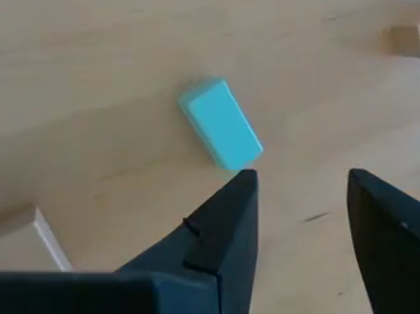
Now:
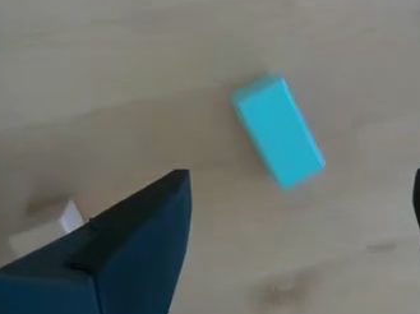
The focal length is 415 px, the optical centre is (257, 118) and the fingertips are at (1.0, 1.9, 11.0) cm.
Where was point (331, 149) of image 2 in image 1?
[267, 136]
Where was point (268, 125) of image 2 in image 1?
[214, 120]
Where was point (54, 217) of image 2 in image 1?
[26, 223]
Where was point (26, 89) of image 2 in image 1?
out of view
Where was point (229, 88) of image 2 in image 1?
[175, 92]
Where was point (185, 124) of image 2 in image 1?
[137, 126]
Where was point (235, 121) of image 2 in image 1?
[183, 120]
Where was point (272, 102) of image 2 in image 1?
[216, 101]
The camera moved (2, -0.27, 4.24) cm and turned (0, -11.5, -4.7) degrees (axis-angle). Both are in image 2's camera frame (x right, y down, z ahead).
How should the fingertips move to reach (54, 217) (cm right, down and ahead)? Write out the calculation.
In image 1: (26, 223)
Lens distortion: small
Corrected for the turn = (26, 223) rotated by (0, 11.5, 4.7) degrees = (118, 200)
Parallax in x = 118 - 54 = 64 px
Pixels from centre = 118 - 257 = -139 px
Depth = (focal length * move right - pixels from centre * move ahead) / parallax = (415 * 2 - (-139) * 4.24) / 64 = (830 - (-589.36)) / 64 = 1419.36 / 64 = 22.2 cm
Right of the camera: about -11.0 cm
Down from the camera: about 5.4 cm
From the fingertips = (right, down, depth) - fingertips = (-11.0, 5.4, 22.2) - (1.0, 1.9, 11.0) = (-12.0, 3.5, 11.2) cm
Would the fingertips close on that exact spot? no
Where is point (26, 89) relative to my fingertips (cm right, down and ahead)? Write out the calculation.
In image 1: out of view, so can't triangulate
Estimated depth: about 22.9 cm
Right of the camera: about -12.9 cm
Down from the camera: about -1.6 cm
From the fingertips = (right, down, depth) - fingertips = (-12.9, -1.6, 22.9) - (1.0, 1.9, 11.0) = (-13.9, -3.5, 11.9) cm
Would the fingertips close on that exact spot? no
